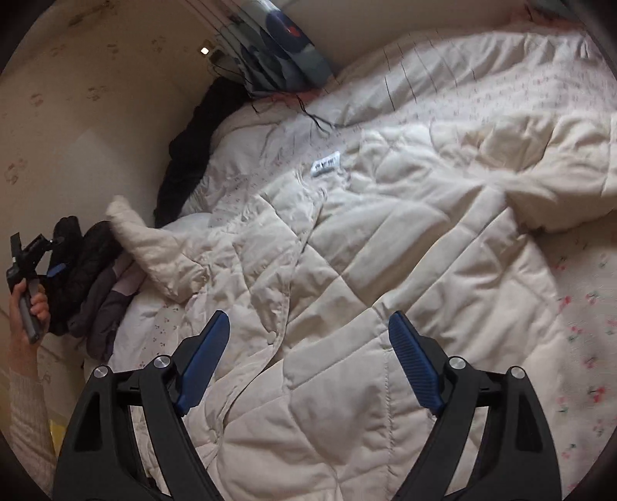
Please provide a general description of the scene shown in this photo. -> A pale quilted jacket is spread out on a bed covered with light, floral-patterned bedding. Dark garments or fabrics lie near the wall, and a hand at the left edge holds up a dark device. Two black gripper fingers with blue pads extend into view from the bottom.
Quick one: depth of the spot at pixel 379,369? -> about 5.9 inches
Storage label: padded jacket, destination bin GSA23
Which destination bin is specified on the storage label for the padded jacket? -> Bin GSA23.
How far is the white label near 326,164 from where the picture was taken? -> about 16.9 inches
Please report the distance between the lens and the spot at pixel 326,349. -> about 7.3 inches
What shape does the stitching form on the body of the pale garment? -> The stitching forms roughly diamond-shaped panels.
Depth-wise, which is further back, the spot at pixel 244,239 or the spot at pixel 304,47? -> the spot at pixel 304,47
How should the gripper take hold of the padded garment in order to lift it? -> Pinch a fold of fabric gently.
